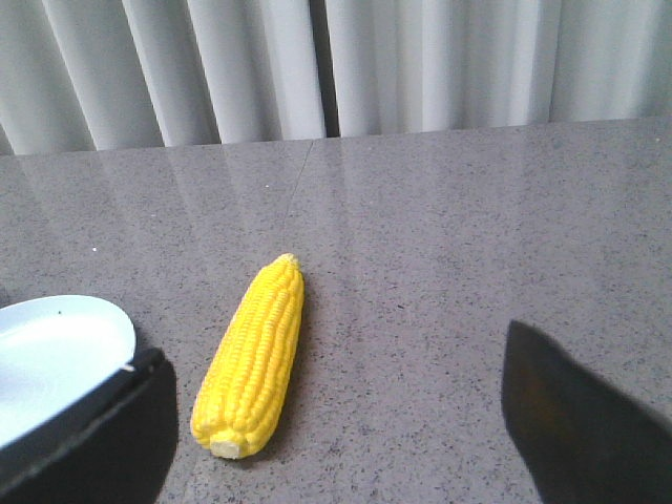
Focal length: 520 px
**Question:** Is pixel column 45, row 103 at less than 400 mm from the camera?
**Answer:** No

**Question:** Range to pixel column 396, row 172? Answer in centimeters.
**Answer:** 62 cm

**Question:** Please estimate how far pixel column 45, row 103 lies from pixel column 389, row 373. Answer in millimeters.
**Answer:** 690 mm

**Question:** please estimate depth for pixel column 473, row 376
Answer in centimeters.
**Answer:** 35 cm

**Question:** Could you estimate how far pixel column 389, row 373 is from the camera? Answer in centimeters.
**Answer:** 36 cm

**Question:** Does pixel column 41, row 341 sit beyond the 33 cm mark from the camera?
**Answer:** Yes

